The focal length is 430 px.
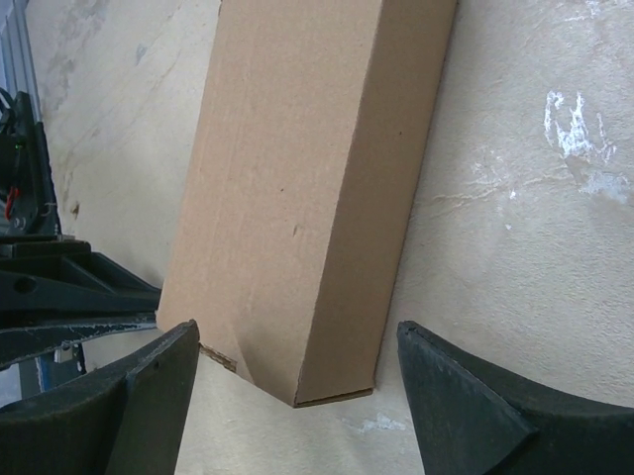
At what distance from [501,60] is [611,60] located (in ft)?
0.12

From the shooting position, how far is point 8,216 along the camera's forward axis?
0.47 m

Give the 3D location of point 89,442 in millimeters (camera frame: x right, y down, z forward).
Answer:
(-38, 34, 70)

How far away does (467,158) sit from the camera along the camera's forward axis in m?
0.17

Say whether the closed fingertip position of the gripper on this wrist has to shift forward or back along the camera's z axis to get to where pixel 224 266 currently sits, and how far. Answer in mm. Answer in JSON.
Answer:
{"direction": "forward", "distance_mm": 27}

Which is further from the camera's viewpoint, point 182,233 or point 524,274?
point 182,233

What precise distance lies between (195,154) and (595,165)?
157mm

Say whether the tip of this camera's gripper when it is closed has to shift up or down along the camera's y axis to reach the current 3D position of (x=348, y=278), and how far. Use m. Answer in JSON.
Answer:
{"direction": "up", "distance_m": 0.023}

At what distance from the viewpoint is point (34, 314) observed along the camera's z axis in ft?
0.70

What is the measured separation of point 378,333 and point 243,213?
0.243ft

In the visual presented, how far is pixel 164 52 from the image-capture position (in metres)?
0.33

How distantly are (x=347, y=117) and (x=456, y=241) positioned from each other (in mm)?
66

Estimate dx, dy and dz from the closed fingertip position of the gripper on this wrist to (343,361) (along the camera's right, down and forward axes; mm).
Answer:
(17, 9, 15)

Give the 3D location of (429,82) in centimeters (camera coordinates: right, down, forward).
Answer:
(4.5, -6.2, 17.4)

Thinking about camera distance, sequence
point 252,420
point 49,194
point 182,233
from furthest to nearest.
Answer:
point 49,194 → point 252,420 → point 182,233

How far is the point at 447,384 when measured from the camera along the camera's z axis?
0.324 ft

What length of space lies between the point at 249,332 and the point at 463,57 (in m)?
0.14

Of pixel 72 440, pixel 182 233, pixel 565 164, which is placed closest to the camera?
pixel 72 440

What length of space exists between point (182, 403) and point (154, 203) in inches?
8.44

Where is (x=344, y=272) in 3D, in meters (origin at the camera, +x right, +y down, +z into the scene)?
(0.009, 0.012, 0.152)

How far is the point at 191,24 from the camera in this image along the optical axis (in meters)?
0.31

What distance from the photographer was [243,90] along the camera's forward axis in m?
0.18

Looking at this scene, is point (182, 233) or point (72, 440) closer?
point (72, 440)

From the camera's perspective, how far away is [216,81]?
0.19 metres

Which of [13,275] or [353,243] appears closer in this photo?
[353,243]

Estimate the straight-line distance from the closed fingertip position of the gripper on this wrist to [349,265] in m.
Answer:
0.03

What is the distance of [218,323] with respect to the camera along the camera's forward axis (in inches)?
6.72
